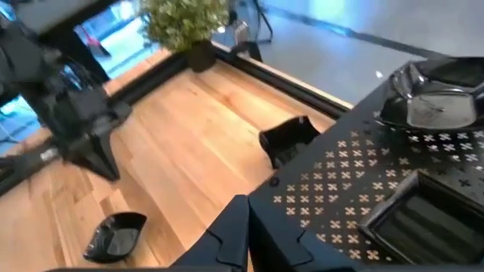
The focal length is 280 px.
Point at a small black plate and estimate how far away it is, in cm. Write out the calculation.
Pixel: (112, 244)
Opposite edges: (103, 262), (127, 212)
Apparent span = sqrt((127 - 103)^2 + (262 - 212)^2) = 55 px
Real span ≈ 8.1 cm
Distance from the camera = focal length * real span / apparent span = 280 * 8.1 / 55 = 41.2 cm
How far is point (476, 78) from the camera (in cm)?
22.7
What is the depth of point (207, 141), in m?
0.539
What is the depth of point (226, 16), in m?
0.589
